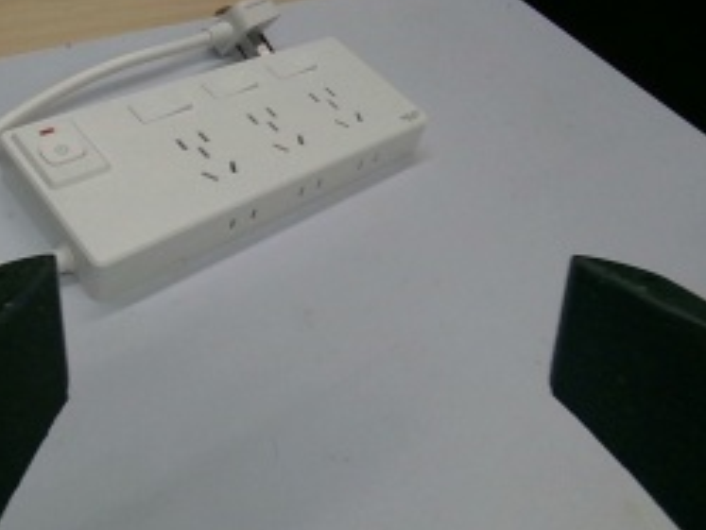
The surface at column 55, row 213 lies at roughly 238 mm from the camera.
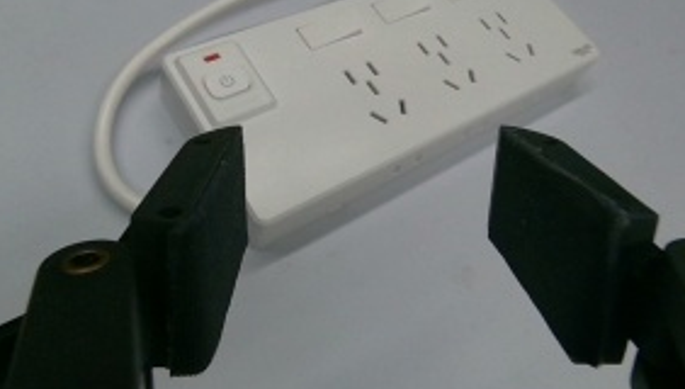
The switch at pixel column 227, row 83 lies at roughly 213 mm from the camera.
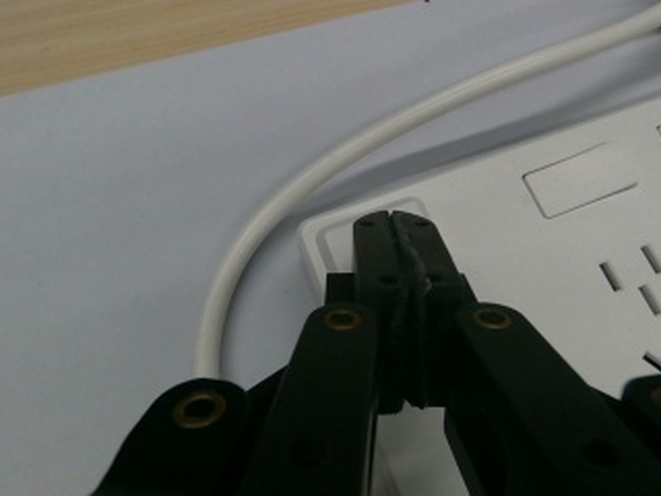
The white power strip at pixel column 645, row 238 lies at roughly 112 mm from the camera.
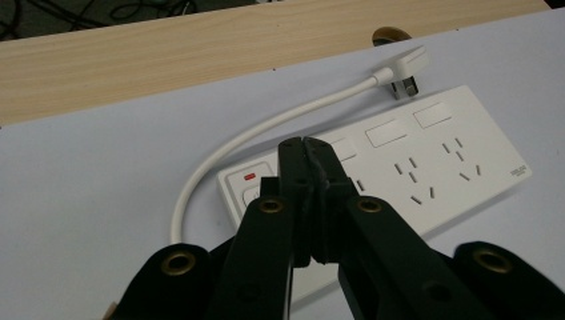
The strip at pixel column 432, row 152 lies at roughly 206 mm from the camera.
